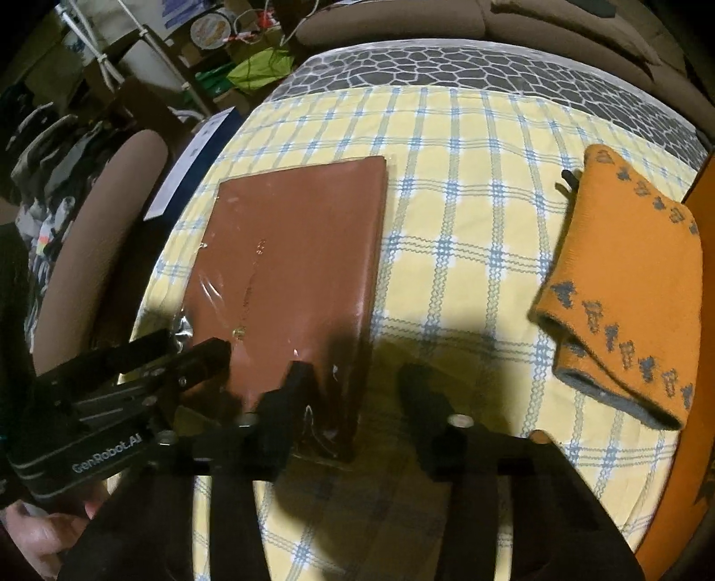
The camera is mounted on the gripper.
Which has the larger distance to the camera, the point at (x=362, y=369) or the point at (x=296, y=280)?
A. the point at (x=362, y=369)
B. the point at (x=296, y=280)
B
What depth does the camera see the point at (x=378, y=207) at?
A. 0.150 m
B. 0.076 m
A
Could you check which is nearer to the camera, the point at (x=454, y=258) or the point at (x=343, y=186)?
A. the point at (x=454, y=258)
B. the point at (x=343, y=186)
A
Quick sanity check: the point at (x=394, y=359) more than 0.3 m out from the camera?
A. Yes
B. No
B
From where this photo was taken, how far away is the point at (x=393, y=153)?
A. 0.177 m
B. 0.081 m
A
In the actual world, the point at (x=394, y=359) is how far from the point at (x=362, y=369)?
A. 0.115 m
B. 0.059 m
C. 0.031 m
D. 0.016 m
D
What's the as-the-crow-flies distance from the point at (x=454, y=258) to the point at (x=296, y=280)?
A. 0.086 m
B. 0.268 m
C. 0.152 m
A
